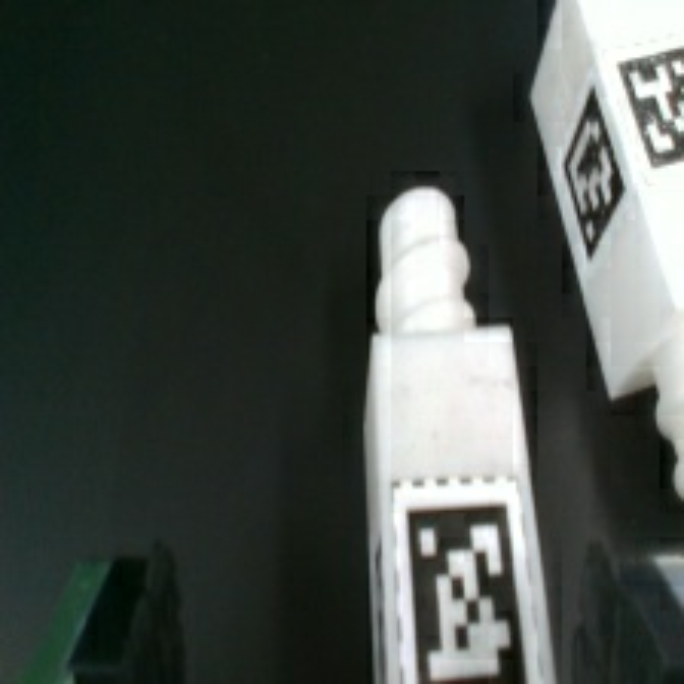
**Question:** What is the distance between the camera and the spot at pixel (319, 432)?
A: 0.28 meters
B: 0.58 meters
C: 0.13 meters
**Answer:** C

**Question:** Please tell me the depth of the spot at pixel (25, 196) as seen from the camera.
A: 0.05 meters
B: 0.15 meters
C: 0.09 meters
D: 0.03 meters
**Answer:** B

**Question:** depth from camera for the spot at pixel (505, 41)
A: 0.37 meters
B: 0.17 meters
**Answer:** B

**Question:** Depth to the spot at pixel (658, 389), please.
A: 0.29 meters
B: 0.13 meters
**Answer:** B

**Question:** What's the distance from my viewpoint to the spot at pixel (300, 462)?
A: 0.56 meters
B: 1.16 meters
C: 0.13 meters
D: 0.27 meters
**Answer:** C

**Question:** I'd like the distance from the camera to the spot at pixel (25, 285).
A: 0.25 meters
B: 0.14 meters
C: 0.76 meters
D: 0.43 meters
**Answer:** B

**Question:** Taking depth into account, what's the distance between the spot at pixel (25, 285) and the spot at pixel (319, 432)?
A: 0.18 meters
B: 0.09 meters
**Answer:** B

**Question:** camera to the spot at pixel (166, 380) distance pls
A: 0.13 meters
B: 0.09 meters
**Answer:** A

